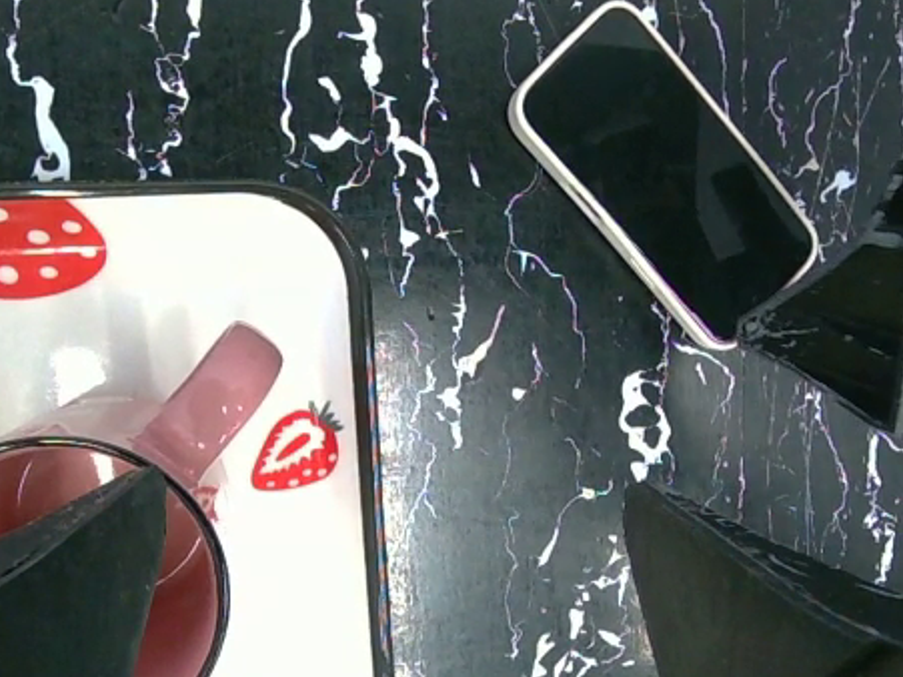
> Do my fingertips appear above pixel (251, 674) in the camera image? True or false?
True.
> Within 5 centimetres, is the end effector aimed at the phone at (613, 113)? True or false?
false
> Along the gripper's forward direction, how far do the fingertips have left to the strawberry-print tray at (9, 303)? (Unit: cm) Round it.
Something like 13 centimetres.
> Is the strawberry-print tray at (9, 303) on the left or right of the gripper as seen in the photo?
Left for the strawberry-print tray at (9, 303).
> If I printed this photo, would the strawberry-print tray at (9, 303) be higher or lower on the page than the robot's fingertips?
The strawberry-print tray at (9, 303) is higher in the photo.
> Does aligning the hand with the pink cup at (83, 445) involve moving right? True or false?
false
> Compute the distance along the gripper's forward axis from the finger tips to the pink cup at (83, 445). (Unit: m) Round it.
Roughly 0.03 metres ahead of the tips.
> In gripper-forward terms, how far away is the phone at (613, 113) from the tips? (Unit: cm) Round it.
22 centimetres.
